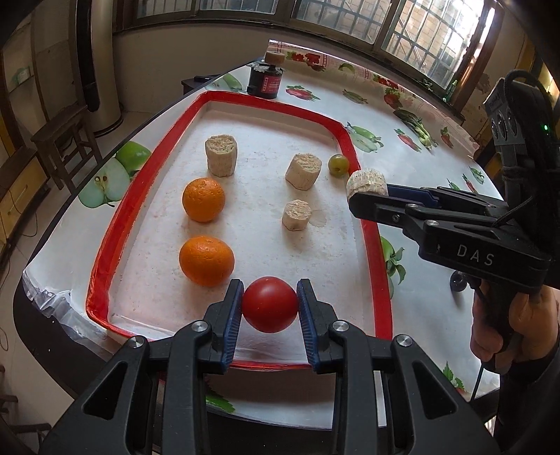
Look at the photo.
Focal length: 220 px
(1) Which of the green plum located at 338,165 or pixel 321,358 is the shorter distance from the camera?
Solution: Pixel 321,358
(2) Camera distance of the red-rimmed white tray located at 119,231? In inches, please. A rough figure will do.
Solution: 5 in
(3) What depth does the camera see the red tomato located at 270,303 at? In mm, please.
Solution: 103 mm
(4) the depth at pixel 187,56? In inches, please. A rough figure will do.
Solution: 43 in
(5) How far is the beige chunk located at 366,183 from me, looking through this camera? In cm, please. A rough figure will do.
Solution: 14 cm
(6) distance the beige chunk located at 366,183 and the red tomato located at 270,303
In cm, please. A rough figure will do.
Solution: 11 cm
